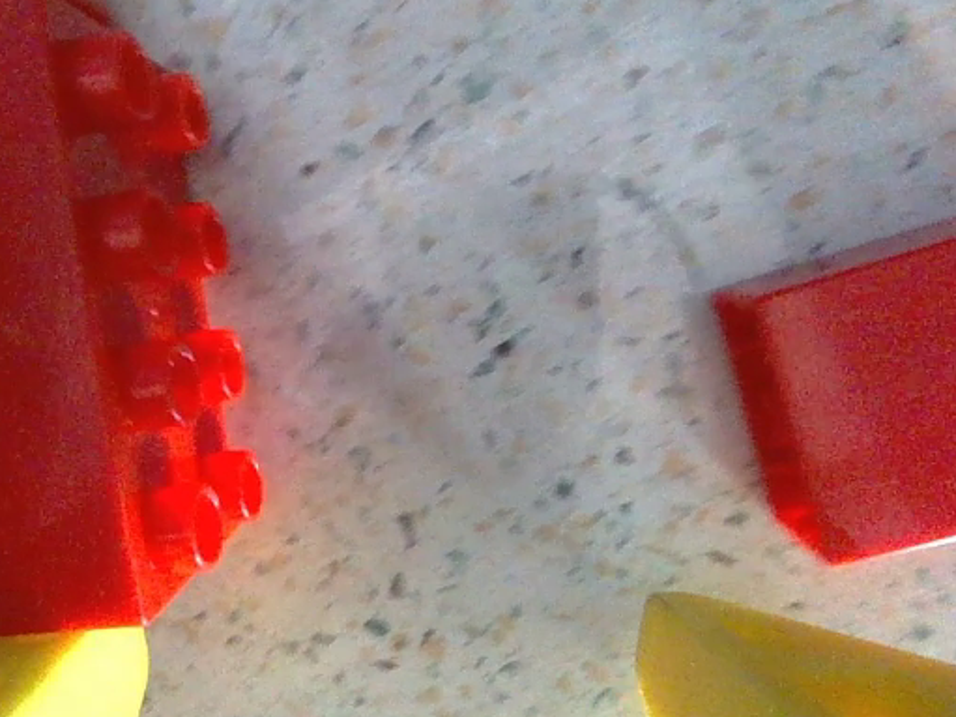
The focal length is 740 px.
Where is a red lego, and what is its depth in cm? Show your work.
Location: (852, 347)
Endpoints: (842, 254), (923, 542)
Apparent span = √((923 − 842)² + (542 − 254)²) = 299 px
True span ≈ 3.3 cm
Distance = focal length × true span ÷ apparent span = 740 × 3.3 ÷ 299 = 8.2 cm
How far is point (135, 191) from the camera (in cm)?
7.7
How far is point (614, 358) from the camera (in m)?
0.10
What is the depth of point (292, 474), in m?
0.10
